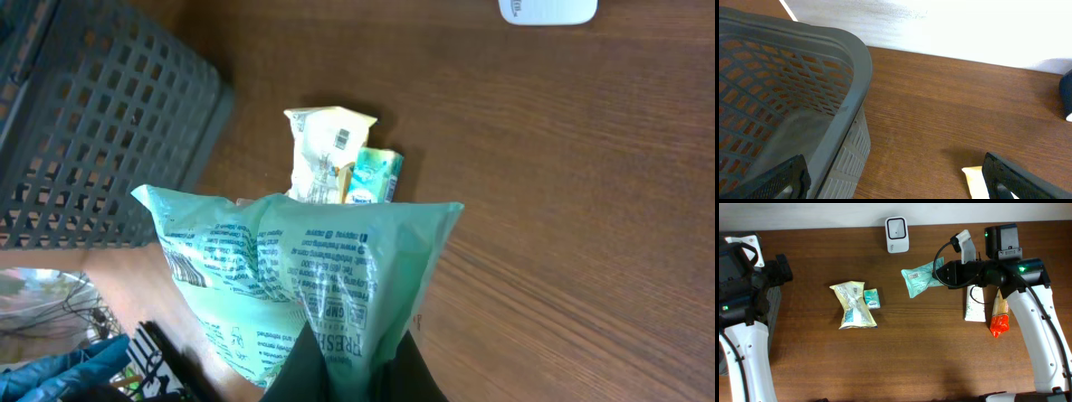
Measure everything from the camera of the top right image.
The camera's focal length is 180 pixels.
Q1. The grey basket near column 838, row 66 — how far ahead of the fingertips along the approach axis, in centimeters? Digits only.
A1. 17.4

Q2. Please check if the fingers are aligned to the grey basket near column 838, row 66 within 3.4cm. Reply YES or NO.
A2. NO

